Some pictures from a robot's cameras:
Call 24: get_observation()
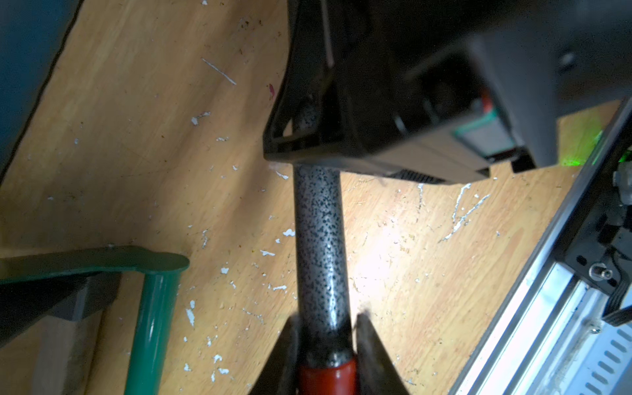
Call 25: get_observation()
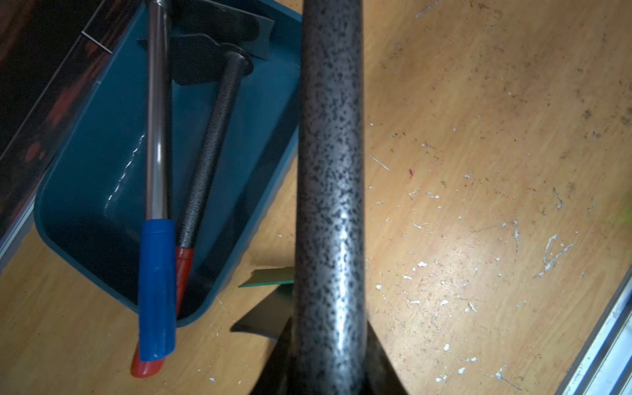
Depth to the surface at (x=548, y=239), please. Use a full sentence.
The distance between the lens and the surface at (x=548, y=239) is 27.2 cm.

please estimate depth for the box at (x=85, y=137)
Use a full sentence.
From where the picture was taken, the box at (x=85, y=137) is about 26.7 cm away.

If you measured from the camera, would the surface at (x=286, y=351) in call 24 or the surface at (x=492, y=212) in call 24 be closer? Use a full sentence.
For the surface at (x=286, y=351) in call 24 versus the surface at (x=492, y=212) in call 24, closer to the camera is the surface at (x=286, y=351) in call 24.

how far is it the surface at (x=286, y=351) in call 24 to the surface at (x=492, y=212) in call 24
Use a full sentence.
Measured in 3D, the distance from the surface at (x=286, y=351) in call 24 to the surface at (x=492, y=212) in call 24 is 21.5 cm.

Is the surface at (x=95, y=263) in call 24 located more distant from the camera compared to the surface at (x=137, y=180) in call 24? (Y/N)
N

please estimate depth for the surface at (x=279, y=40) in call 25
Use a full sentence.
The depth of the surface at (x=279, y=40) in call 25 is 27.8 cm.

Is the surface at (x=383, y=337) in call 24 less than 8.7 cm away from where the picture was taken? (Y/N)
N

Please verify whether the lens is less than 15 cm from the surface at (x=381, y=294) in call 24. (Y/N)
N

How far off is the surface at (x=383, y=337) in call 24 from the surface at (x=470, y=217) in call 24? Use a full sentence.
Between the surface at (x=470, y=217) in call 24 and the surface at (x=383, y=337) in call 24, the distance is 12.7 cm.

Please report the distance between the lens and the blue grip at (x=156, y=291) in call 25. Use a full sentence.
The distance from the camera to the blue grip at (x=156, y=291) in call 25 is 19.4 cm.

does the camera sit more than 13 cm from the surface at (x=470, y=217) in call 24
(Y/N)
Y

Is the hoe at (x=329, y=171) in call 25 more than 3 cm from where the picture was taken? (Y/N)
Y

